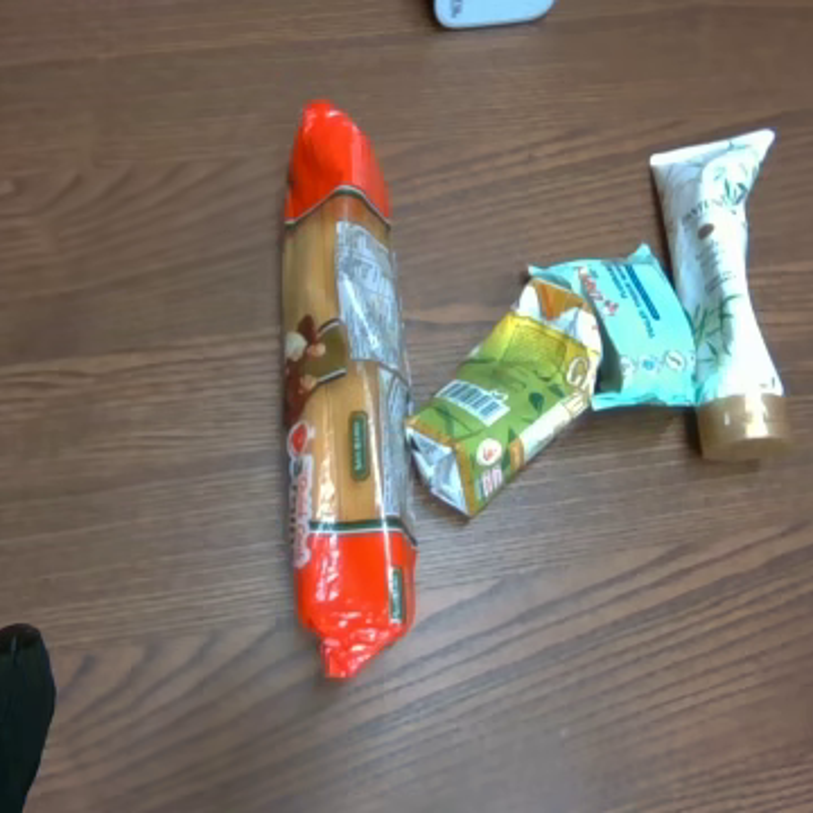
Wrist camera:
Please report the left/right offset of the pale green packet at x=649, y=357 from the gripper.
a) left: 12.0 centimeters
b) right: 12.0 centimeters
b

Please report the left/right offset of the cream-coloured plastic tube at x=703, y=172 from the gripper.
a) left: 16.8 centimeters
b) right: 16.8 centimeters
b

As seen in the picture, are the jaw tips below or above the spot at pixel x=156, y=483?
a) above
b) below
b

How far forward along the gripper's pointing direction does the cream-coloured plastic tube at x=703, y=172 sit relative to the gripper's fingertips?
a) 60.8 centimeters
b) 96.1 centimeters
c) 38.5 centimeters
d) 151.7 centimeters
c

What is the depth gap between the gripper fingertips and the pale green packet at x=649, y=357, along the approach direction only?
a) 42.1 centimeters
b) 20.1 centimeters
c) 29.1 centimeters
c

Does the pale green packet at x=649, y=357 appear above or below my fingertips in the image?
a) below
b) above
b

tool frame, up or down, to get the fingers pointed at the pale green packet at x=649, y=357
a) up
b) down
b

